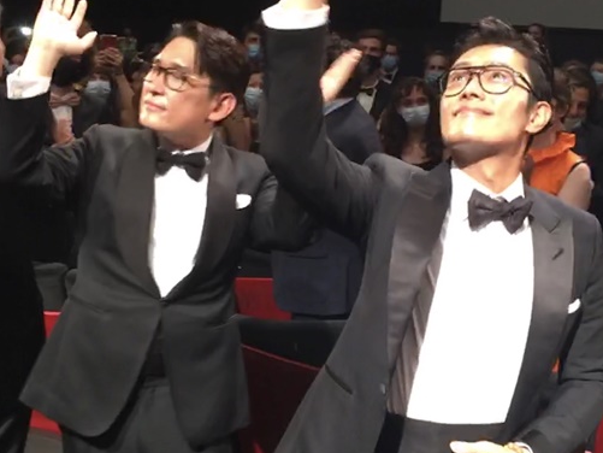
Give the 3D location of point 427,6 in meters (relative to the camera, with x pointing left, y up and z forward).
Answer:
(-1.07, 1.86, 8.03)

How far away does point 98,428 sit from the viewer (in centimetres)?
199

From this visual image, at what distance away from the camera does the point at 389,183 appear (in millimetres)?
1633

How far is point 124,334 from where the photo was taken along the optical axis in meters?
2.01

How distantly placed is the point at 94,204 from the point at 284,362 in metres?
1.30

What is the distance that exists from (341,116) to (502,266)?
1897 mm

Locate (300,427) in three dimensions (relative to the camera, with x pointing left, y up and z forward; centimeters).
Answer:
(0, -35, 169)

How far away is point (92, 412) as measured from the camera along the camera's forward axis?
2.00 meters

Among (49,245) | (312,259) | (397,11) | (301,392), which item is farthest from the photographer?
(397,11)

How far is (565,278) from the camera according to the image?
1.61 m

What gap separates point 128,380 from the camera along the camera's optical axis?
200 cm

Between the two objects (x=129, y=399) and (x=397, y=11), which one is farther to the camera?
(x=397, y=11)

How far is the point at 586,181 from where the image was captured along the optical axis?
3.18 m

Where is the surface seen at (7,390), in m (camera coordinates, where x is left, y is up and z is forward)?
(0.69, -0.38, 2.23)

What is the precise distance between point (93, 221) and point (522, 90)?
3.17 feet

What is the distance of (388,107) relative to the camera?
4202mm

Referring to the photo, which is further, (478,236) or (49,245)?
(49,245)

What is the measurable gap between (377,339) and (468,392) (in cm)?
19

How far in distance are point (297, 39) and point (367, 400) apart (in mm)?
588

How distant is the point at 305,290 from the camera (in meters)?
3.75

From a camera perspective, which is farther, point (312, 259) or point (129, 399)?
point (312, 259)

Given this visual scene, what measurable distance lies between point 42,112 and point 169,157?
292 millimetres

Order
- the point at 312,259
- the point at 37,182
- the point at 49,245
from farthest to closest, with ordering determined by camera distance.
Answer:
the point at 312,259, the point at 49,245, the point at 37,182
